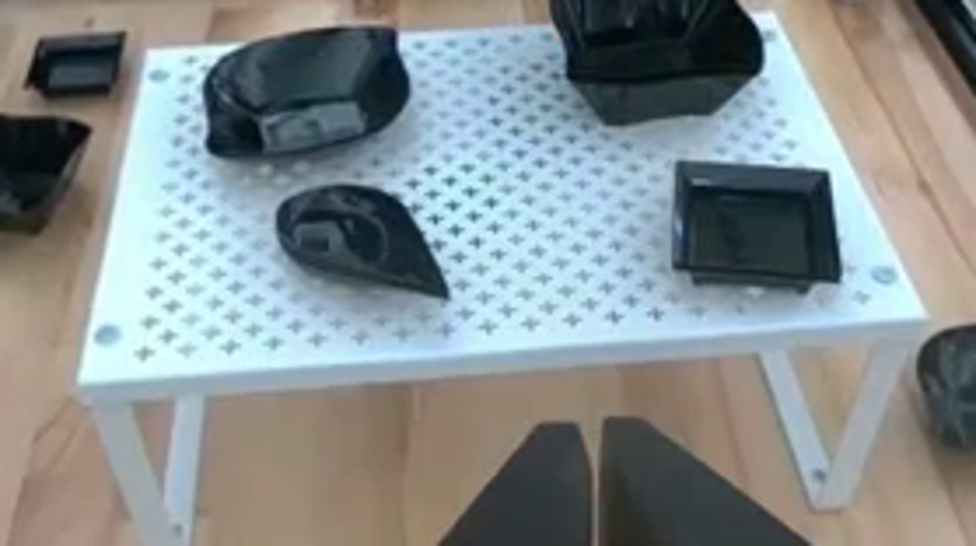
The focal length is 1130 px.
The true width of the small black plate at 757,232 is 62 millimetres.
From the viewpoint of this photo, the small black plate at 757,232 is 438 millimetres away.
